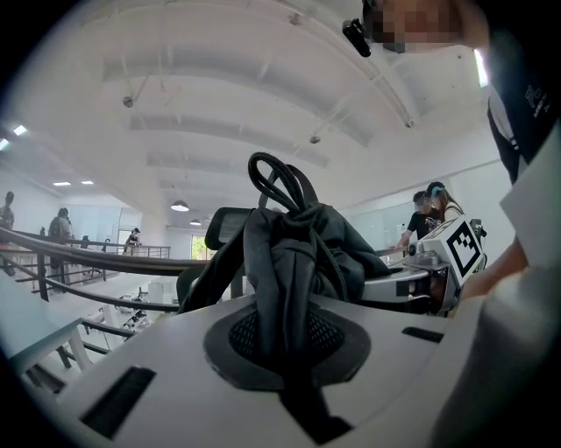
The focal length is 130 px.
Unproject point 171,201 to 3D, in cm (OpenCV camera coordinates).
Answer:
(-466.1, -97.4, 462.9)

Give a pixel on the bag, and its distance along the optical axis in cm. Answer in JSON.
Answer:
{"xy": [299, 255], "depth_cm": 9.9}

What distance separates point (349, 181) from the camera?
343.3 centimetres

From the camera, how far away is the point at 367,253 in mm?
146

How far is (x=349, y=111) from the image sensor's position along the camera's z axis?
78.80 inches

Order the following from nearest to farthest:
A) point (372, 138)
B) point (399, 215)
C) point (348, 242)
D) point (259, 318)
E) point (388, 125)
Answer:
point (259, 318) → point (348, 242) → point (388, 125) → point (372, 138) → point (399, 215)

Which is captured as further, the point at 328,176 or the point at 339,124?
the point at 328,176

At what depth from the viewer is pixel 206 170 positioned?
3.647 m

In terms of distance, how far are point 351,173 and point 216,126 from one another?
367.2cm

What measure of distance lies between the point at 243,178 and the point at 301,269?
15.773ft

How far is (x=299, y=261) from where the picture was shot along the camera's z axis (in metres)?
0.097

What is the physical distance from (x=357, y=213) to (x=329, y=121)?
380.3cm

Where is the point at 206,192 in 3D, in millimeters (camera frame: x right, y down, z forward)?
(-2941, -1281, 4719)

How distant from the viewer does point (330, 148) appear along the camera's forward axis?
10.496 ft

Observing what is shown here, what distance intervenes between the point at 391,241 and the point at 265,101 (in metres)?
5.334

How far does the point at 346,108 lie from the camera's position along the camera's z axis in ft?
6.408

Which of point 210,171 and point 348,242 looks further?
point 210,171

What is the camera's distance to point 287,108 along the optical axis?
7.006ft
